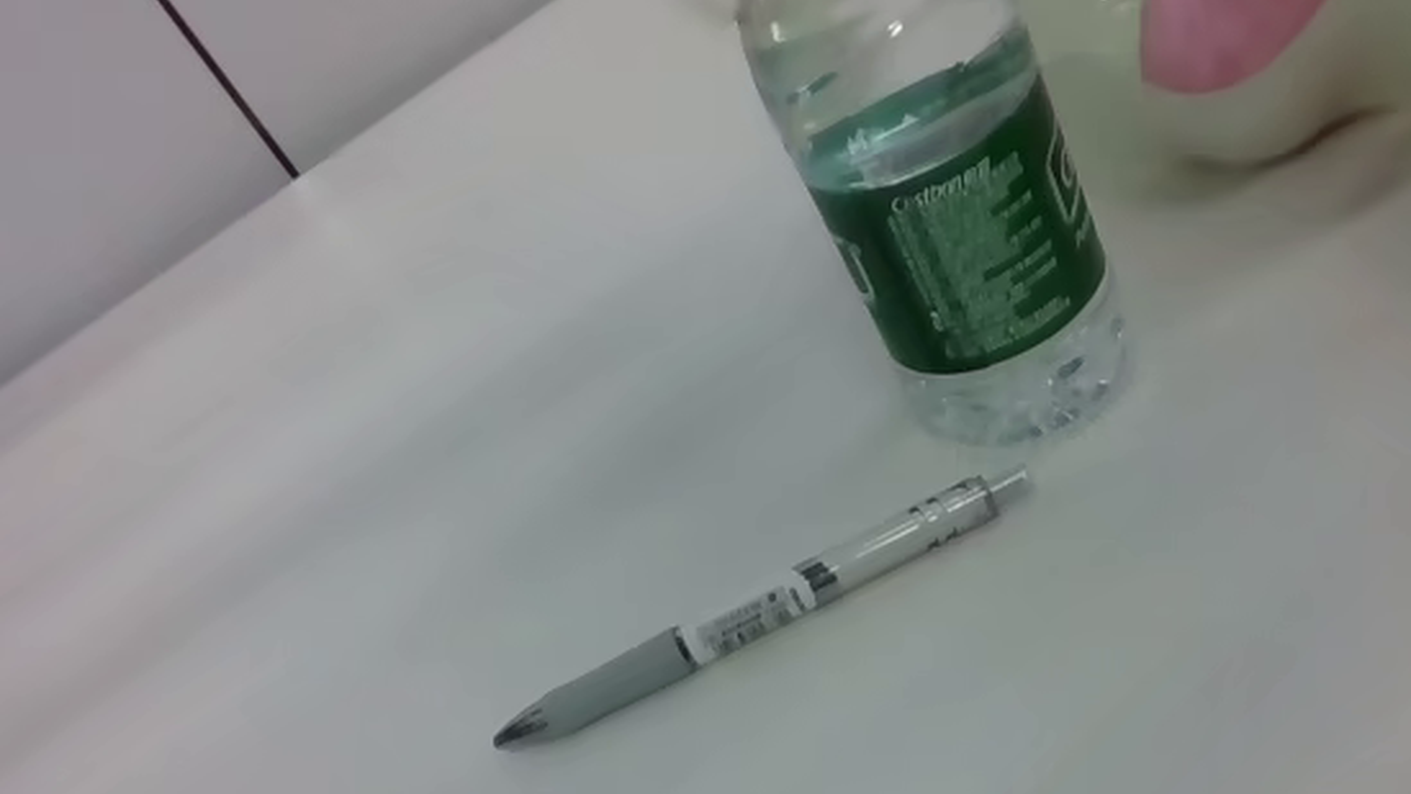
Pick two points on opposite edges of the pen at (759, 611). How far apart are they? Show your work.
Real size ≈ 15.0 cm
Opposite edges: (496, 746), (1027, 476)
Apparent size = sqrt((1027 - 496)^2 + (746 - 476)^2) = 596 px
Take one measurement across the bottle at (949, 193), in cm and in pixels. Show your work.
Real size ≈ 5.6 cm
Opposite edges: (834, 234), (1066, 152)
Apparent size = sqrt((1066 - 834)^2 + (234 - 152)^2) = 246 px
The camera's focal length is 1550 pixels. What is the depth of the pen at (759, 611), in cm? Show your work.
Distance from the camera = focal length * real size / apparent size = 1550 * 15.0 / 596 = 39.0 cm
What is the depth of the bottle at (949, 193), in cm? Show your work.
Distance from the camera = focal length * real size / apparent size = 1550 * 5.6 / 246 = 35.3 cm
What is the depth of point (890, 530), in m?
0.381
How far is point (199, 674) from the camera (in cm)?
48.7
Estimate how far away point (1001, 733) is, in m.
0.331
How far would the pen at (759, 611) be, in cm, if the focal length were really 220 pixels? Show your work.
Distance from the camera = focal length * real size / apparent size = 220 * 15.0 / 596 = 5.5 cm
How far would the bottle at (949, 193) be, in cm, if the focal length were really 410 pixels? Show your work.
Distance from the camera = focal length * real size / apparent size = 410 * 5.6 / 246 = 9.3 cm
